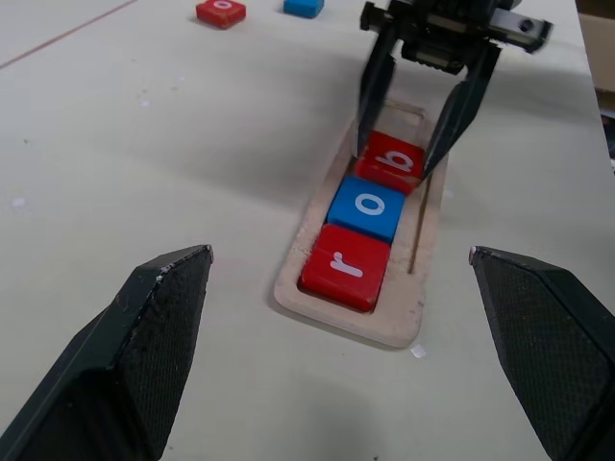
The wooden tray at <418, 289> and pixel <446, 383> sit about 4 cm from each other.
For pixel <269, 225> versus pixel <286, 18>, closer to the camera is pixel <269, 225>.
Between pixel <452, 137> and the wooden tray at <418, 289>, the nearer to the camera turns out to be the wooden tray at <418, 289>.
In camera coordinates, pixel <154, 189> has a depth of 19 cm.
